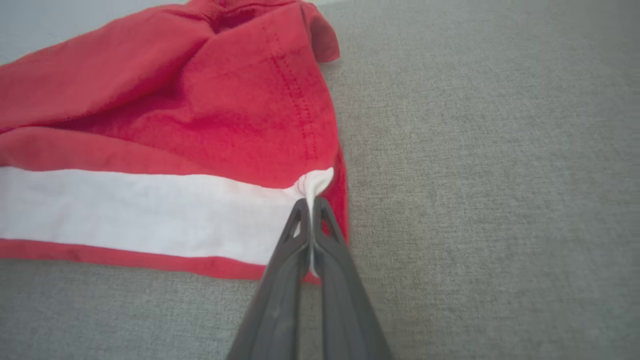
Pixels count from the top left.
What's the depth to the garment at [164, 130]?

It's roughly 13.0 centimeters from the lens.

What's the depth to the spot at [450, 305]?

It's roughly 8.7 centimeters from the lens.

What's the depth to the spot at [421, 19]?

It's roughly 20.4 centimeters from the lens.

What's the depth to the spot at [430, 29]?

It's roughly 19.3 centimeters from the lens.

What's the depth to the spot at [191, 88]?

It's roughly 12.2 centimeters from the lens.

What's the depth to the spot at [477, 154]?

It's roughly 11.8 centimeters from the lens.

